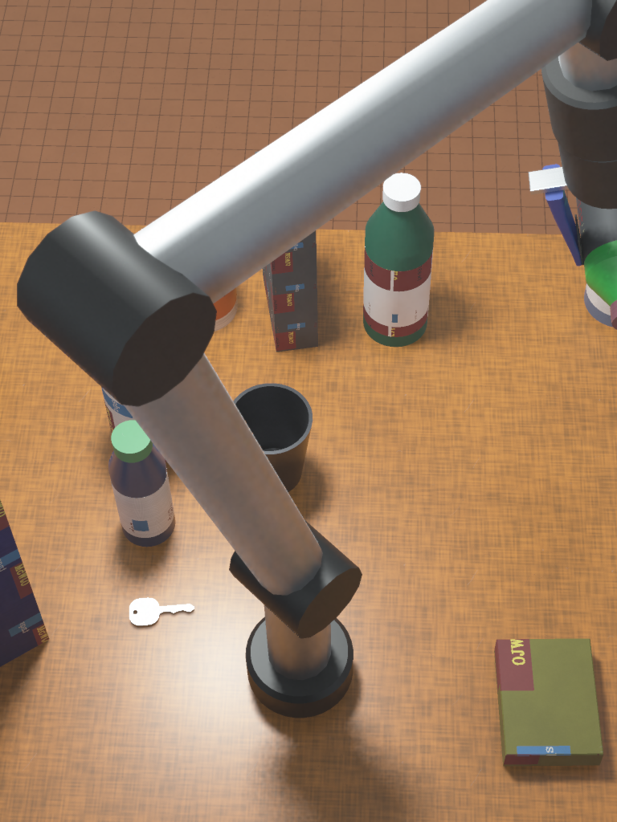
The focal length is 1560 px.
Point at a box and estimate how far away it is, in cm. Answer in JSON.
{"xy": [547, 702], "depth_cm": 116.0}
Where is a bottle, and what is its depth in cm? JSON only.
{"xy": [398, 265], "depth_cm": 128.0}
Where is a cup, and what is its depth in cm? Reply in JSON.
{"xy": [279, 426], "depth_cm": 129.1}
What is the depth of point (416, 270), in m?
1.291
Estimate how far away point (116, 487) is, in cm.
120.2
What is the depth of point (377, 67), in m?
2.429
